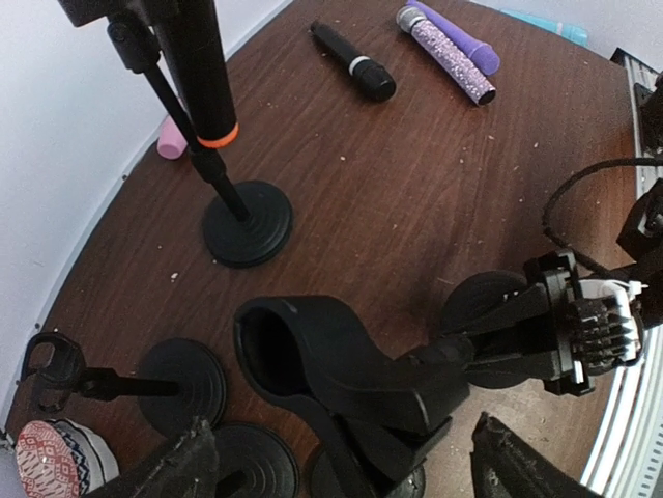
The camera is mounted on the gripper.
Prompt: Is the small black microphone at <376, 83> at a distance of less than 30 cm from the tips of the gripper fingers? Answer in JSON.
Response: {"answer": false}

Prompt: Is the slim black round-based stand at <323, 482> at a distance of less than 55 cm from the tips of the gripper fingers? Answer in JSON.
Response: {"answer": true}

